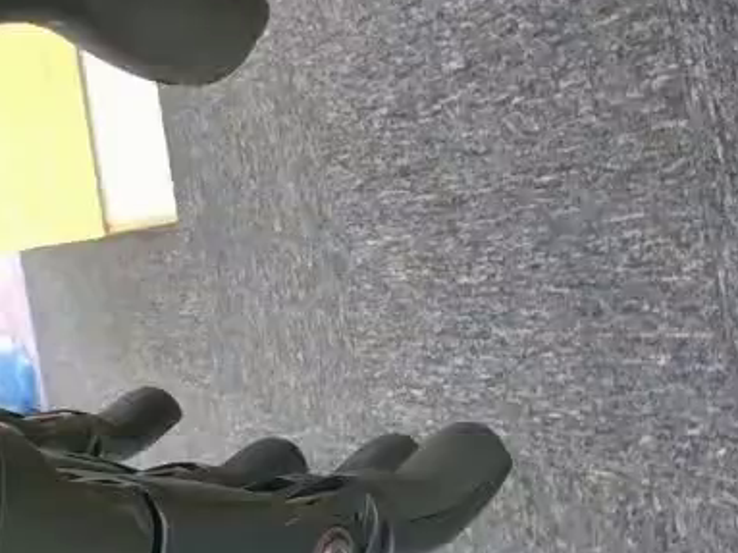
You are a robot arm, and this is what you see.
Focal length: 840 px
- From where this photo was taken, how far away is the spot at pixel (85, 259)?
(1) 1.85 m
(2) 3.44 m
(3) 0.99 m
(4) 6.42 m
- 1
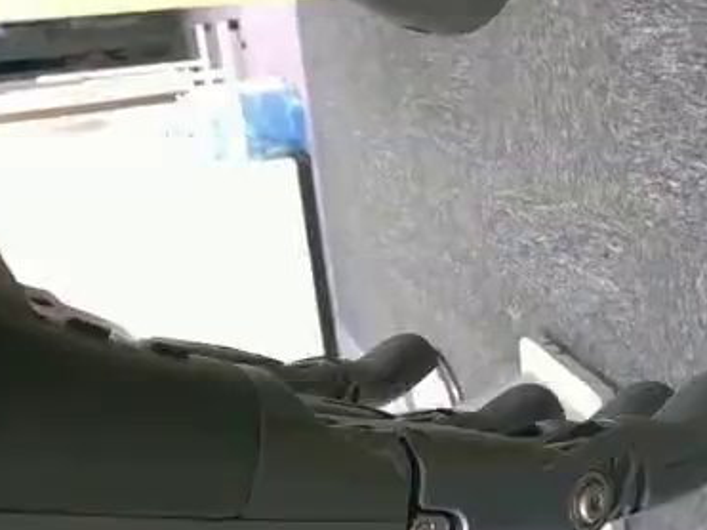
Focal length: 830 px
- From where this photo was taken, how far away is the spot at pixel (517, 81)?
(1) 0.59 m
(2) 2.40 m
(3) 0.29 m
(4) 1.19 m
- 4
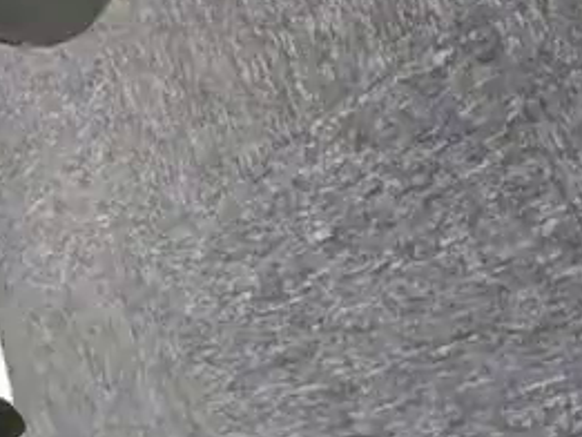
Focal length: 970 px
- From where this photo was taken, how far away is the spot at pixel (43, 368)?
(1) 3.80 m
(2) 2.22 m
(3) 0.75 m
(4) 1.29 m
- 4
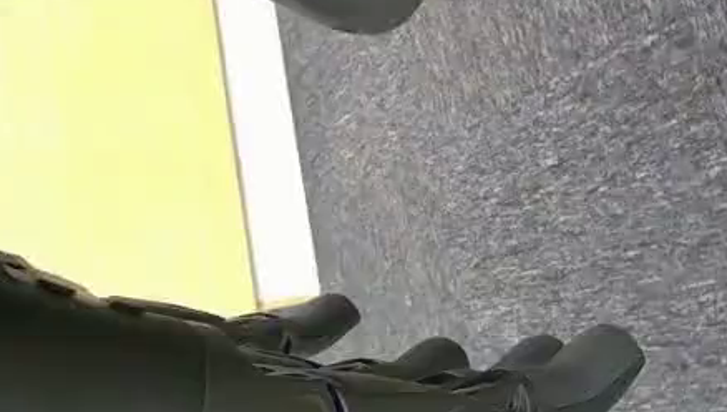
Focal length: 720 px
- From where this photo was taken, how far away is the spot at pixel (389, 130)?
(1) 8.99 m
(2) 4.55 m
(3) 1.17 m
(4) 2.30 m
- 3
